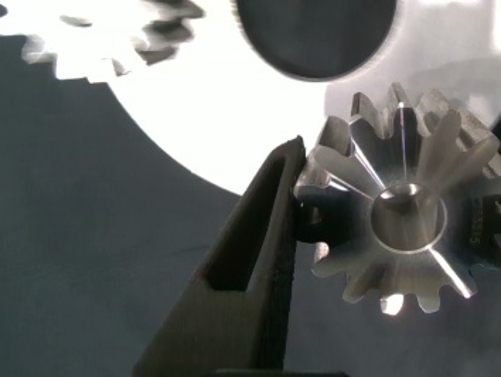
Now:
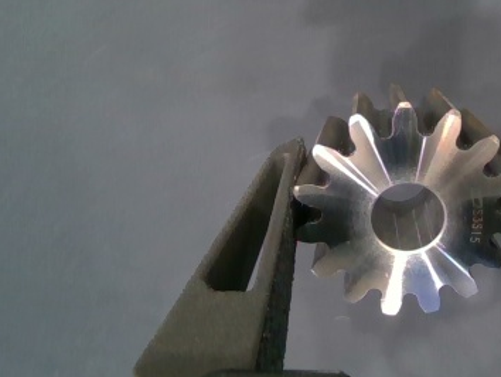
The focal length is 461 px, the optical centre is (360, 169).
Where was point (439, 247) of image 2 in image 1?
moved
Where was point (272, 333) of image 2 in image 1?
on the gripper
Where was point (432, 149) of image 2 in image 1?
moved
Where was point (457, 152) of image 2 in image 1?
moved
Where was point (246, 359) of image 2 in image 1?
on the gripper
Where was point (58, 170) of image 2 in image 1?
out of view
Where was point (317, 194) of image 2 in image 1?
moved
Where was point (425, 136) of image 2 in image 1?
moved
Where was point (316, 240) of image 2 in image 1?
on the gripper
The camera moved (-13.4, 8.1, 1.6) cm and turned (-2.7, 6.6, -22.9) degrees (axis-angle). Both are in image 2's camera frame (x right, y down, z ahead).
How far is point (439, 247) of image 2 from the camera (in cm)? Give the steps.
Match in image 1: it moved, so can't triangulate
Depth by eye ≈ 10.2 cm
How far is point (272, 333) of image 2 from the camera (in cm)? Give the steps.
Match in image 1: it moves with the camera, so can't triangulate
Depth by eye ≈ 7.8 cm
